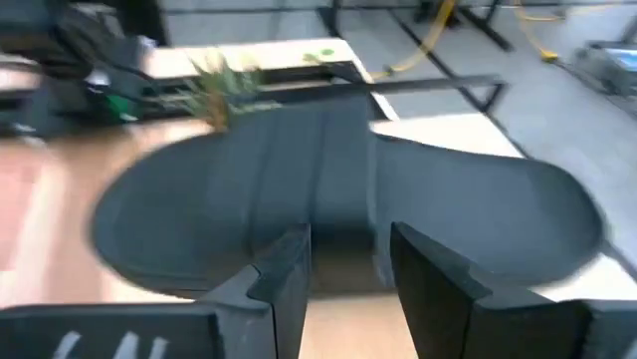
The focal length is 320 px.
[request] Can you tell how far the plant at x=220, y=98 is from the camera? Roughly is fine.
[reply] 31 cm.
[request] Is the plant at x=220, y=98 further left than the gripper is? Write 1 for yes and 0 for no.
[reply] 1
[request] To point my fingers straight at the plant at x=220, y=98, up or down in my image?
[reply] Up.
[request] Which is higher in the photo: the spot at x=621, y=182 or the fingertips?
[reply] The spot at x=621, y=182.
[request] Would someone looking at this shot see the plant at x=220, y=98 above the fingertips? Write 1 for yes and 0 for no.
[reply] 1.
